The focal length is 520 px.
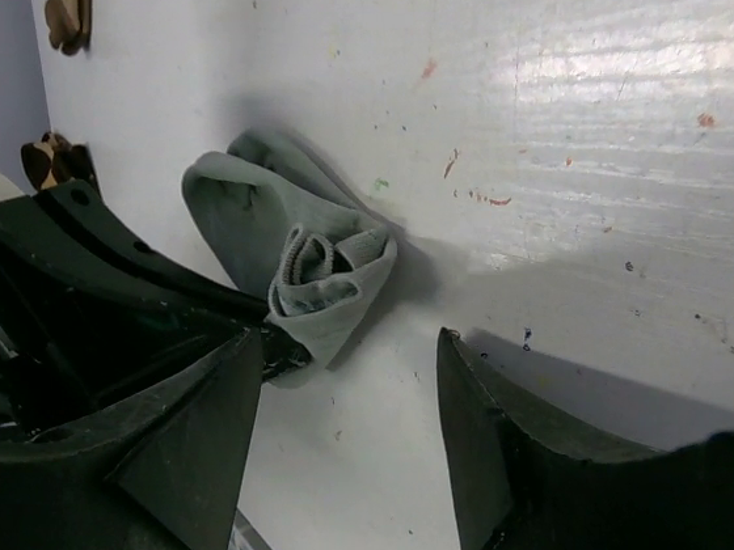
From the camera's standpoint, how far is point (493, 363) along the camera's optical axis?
143 millimetres

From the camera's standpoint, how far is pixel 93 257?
0.610 ft

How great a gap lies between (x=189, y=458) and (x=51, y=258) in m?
0.120

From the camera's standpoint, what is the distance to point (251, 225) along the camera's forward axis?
20.6 cm

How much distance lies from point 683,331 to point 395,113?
3.87 inches

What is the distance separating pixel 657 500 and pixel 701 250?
0.244ft

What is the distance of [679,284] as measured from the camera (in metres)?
0.103

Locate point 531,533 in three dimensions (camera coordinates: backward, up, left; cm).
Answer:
(-6.3, -3.2, -2.0)

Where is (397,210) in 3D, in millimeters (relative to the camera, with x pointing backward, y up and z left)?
(-163, 20, -10)

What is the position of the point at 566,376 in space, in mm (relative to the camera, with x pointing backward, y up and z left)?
(-126, -25, -49)

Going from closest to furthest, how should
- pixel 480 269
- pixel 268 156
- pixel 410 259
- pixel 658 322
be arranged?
pixel 658 322, pixel 480 269, pixel 410 259, pixel 268 156

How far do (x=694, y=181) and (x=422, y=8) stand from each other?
85 mm

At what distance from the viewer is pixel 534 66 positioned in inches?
4.70

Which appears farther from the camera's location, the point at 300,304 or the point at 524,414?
the point at 300,304

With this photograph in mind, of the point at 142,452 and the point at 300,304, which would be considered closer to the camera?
the point at 142,452

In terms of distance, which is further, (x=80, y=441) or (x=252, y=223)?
(x=252, y=223)

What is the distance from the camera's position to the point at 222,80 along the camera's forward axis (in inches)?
9.47

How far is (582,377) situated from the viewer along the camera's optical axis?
123 mm

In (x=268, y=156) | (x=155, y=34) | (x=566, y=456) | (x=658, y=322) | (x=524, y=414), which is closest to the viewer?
(x=566, y=456)

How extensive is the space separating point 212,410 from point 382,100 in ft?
0.348

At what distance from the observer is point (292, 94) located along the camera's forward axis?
19.8 cm

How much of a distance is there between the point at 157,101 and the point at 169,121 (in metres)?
0.021

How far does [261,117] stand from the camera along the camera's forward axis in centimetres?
21.9
